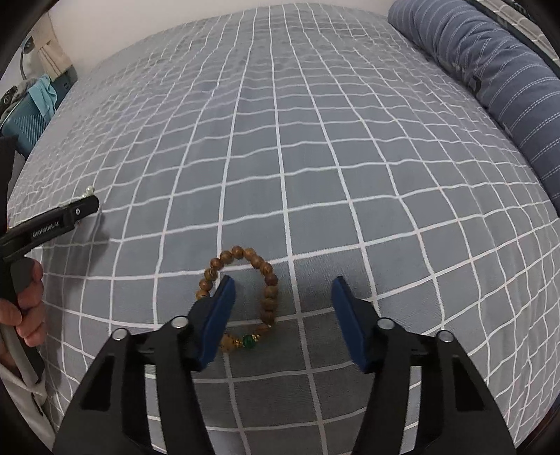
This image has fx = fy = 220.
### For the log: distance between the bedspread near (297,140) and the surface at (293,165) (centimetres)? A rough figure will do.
4 cm.

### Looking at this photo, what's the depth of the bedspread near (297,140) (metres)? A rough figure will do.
0.20 m.

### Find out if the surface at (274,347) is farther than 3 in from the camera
Yep.

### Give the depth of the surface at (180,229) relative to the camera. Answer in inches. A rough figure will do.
6 in.

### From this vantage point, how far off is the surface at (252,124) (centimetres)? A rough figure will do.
22 cm.

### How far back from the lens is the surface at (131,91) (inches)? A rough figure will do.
13 in.

